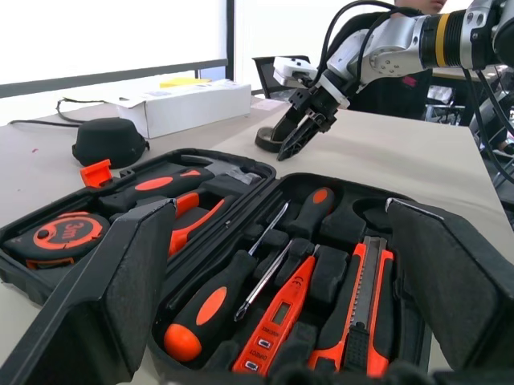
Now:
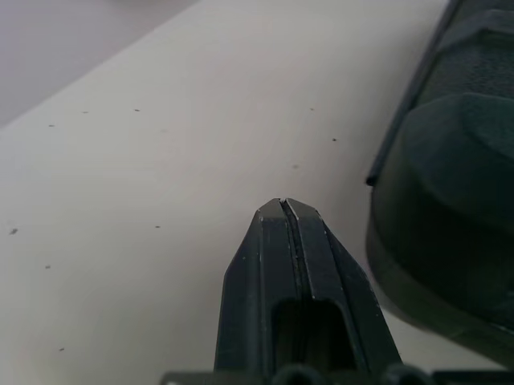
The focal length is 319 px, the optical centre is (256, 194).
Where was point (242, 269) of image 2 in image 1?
on the gripper
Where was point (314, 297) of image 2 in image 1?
on the gripper
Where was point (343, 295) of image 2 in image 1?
on the gripper
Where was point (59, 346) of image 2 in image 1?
out of view
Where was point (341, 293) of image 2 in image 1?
on the gripper
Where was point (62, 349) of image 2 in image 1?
out of view
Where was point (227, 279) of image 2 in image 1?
on the gripper
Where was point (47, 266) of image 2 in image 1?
out of view
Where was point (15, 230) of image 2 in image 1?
out of view
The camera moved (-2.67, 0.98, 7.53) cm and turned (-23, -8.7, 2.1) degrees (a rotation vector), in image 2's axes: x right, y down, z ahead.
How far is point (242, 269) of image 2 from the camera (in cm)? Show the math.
Same point in image 1: it moves with the camera, so can't triangulate
Depth ≈ 6.8 cm
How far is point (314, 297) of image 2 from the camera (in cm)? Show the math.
Same point in image 1: it moves with the camera, so can't triangulate
Depth ≈ 6.1 cm
